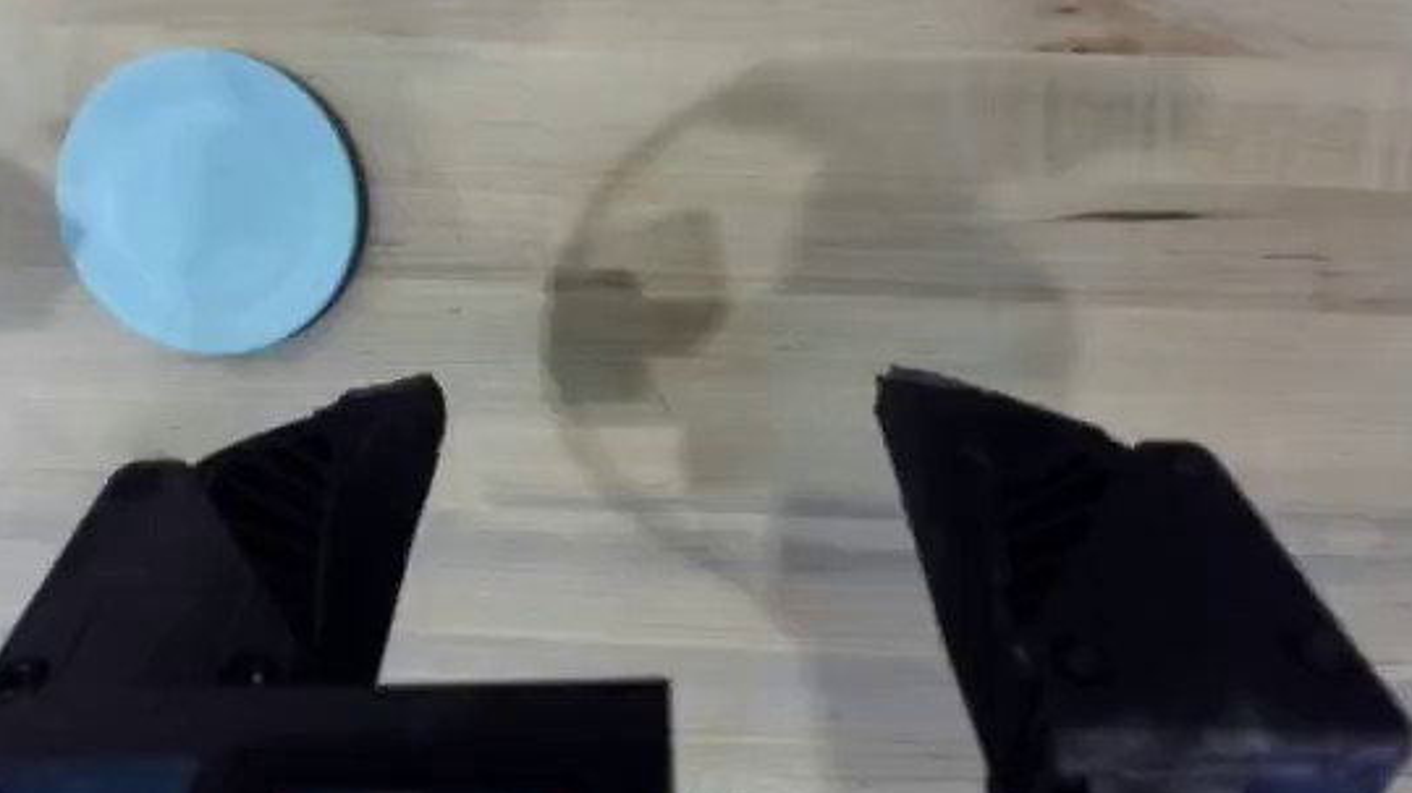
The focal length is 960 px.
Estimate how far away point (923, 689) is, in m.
0.39
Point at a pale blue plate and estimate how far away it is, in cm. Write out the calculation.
Location: (210, 200)
Opposite edges: (56, 202), (365, 202)
Span in pixels = 365 - 56 = 309 px
Physical span ~ 12.0 cm
Depth = focal length * physical span / span in pixels = 960 * 12.0 / 309 = 37.3 cm
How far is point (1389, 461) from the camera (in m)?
0.36
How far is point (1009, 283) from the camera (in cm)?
36.1
